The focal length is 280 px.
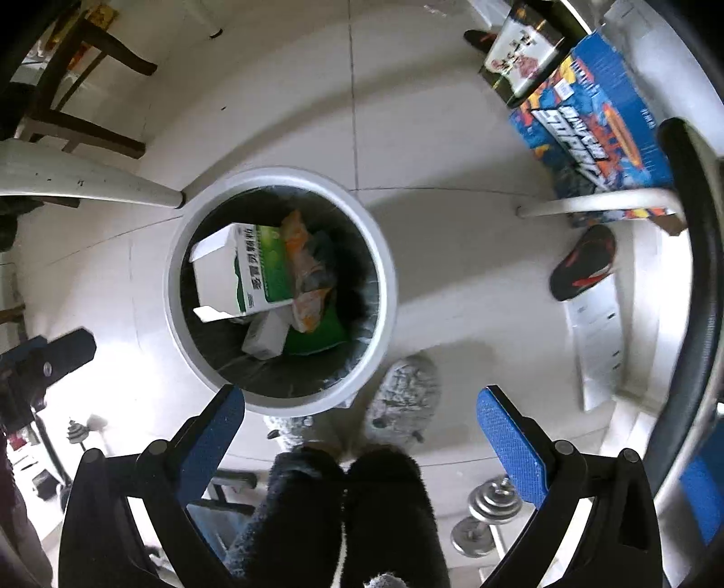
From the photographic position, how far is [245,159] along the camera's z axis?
1.603 feet

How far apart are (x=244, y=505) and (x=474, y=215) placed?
878mm

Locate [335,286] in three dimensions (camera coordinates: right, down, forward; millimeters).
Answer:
(-31, -27, 346)

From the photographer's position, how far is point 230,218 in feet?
0.890

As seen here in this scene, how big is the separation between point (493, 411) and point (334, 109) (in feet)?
1.913

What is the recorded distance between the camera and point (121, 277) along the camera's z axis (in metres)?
0.551

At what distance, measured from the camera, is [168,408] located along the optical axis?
591 millimetres

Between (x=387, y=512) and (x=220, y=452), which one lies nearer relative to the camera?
(x=220, y=452)

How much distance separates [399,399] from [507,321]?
0.873 ft

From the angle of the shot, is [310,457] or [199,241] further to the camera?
[310,457]

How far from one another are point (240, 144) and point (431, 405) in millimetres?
655

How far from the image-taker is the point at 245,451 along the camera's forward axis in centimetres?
58.4

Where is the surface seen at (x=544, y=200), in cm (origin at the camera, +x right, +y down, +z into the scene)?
(38.5, -22.4, 46.1)

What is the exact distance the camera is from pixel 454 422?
21.43 inches

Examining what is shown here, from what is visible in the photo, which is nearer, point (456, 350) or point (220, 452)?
point (220, 452)

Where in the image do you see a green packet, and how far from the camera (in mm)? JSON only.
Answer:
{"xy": [323, 333], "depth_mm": 362}

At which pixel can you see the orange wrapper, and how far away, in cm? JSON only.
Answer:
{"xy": [304, 273], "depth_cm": 30.7}

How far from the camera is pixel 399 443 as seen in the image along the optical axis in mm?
459

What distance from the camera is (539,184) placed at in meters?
0.456
